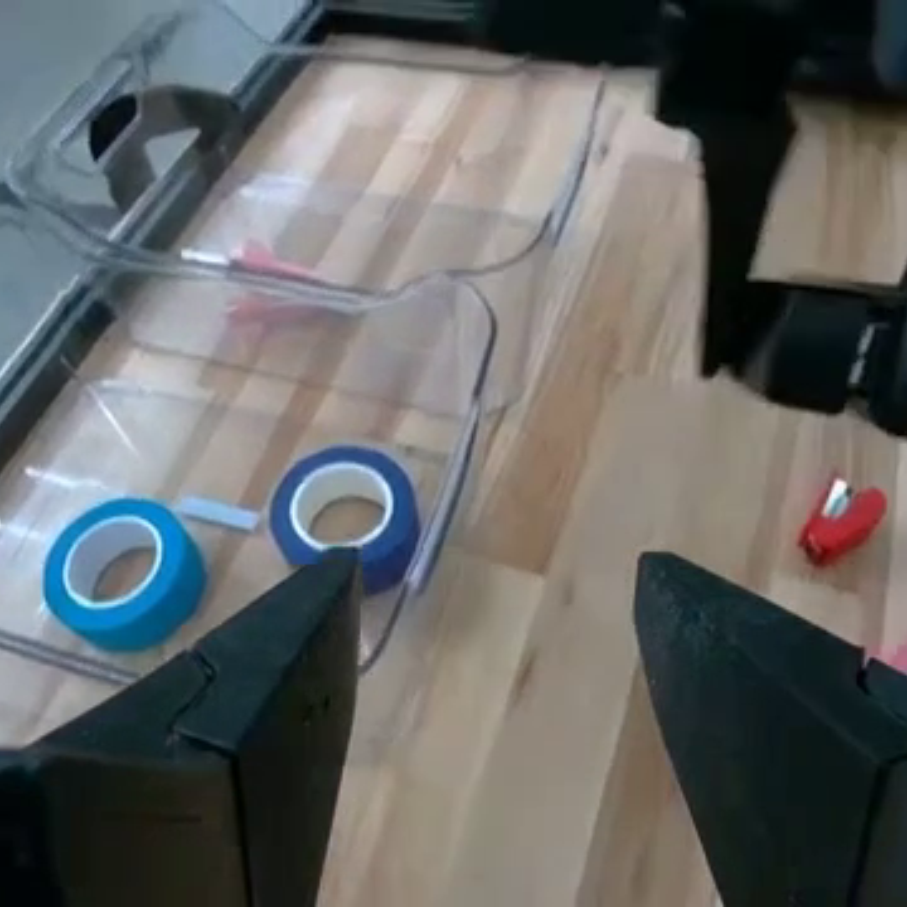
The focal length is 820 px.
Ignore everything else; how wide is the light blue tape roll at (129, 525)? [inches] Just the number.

2.3

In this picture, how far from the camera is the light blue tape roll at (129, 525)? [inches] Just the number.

13.9

